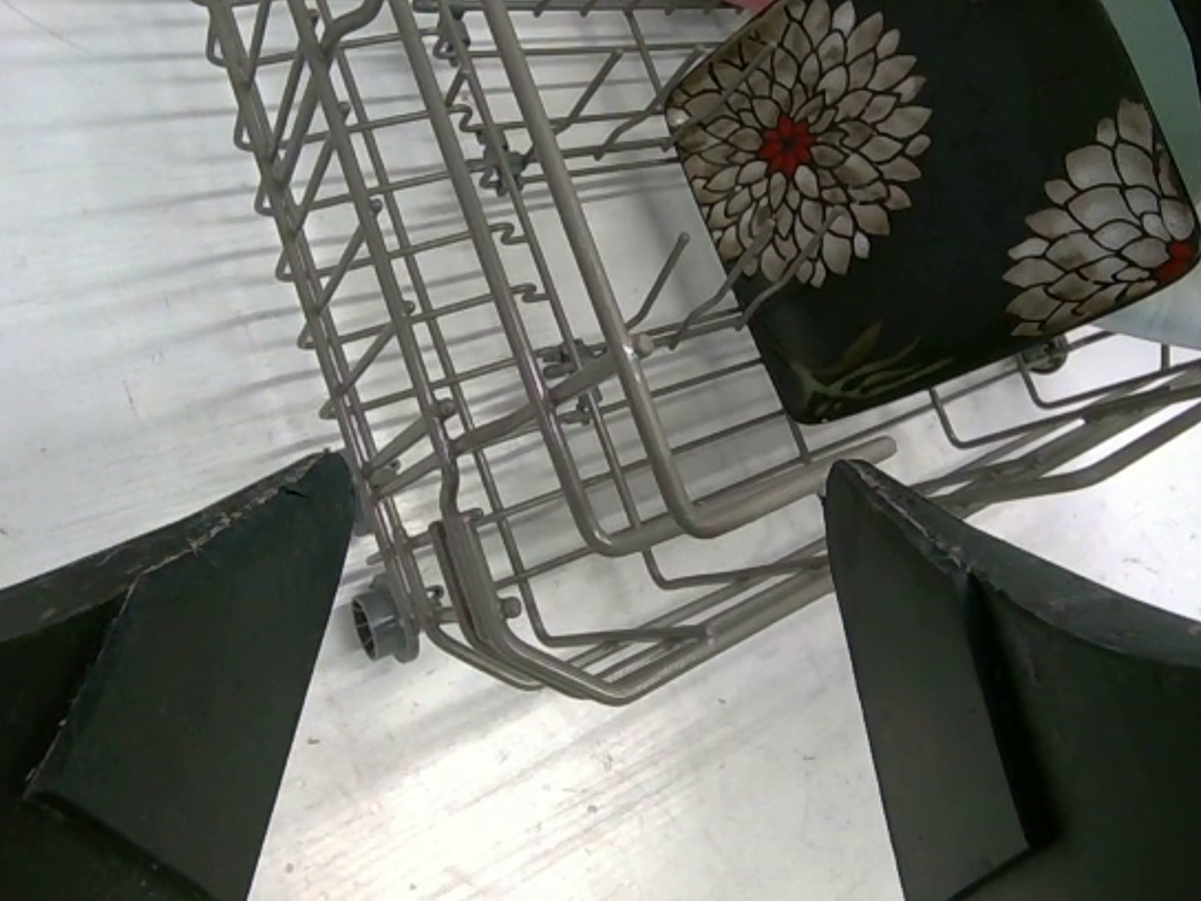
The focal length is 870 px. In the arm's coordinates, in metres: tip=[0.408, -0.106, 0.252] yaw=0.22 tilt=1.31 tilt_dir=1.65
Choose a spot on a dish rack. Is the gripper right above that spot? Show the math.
Dish rack: at (458, 27)
Going straight down, the gripper lands at: (323, 622)
Error right in the picture ~ 0.019 m
Error up in the picture ~ 0.277 m
Picture right, in the arm's axes = (cos(yaw), sin(yaw)) = (cos(0.22), sin(0.22)) = (0.976, 0.218)
Picture up, in the arm's axes = (-sin(yaw), cos(yaw)) = (-0.218, 0.976)
Move = error right * picture right + error up * picture up = 0.019 * (0.976, 0.218) + 0.277 * (-0.218, 0.976) = (-0.042, 0.274) m
Target = tip + move = (0.408, -0.106) + (-0.042, 0.274) = (0.366, 0.168) m
Length of the move = sqrt((-0.042)**2 + 0.274**2) = 0.277 m
Lined up (within 0.02 m)? 0.277 >= 0.02, so no
